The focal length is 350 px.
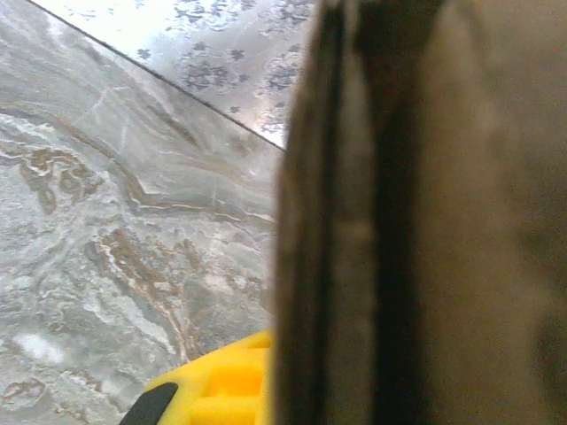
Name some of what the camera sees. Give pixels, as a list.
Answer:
- blurred cardboard [416, 220]

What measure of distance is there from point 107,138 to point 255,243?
191 millimetres

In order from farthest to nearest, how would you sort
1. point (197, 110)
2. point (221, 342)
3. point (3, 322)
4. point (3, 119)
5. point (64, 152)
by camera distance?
point (197, 110) > point (221, 342) > point (64, 152) > point (3, 119) > point (3, 322)

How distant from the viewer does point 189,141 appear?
36.2cm

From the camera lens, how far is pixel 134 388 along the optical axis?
0.864ft

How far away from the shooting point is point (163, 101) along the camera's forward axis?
0.347 meters

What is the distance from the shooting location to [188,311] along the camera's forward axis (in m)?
0.316

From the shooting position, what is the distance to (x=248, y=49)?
323 millimetres

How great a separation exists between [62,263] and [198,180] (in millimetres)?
152

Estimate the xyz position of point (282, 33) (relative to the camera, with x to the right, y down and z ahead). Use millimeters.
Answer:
(-5, -160, 306)

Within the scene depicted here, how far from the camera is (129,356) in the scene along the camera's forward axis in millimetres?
266

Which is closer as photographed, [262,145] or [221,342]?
[221,342]

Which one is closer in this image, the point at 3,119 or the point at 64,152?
the point at 3,119

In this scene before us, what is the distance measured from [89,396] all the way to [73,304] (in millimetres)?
65

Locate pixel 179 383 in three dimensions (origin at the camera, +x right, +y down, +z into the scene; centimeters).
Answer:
(-2.0, 3.1, 6.2)

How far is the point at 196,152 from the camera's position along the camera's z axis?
1.201 feet

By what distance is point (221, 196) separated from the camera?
15.03 inches

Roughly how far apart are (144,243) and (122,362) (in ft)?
0.311
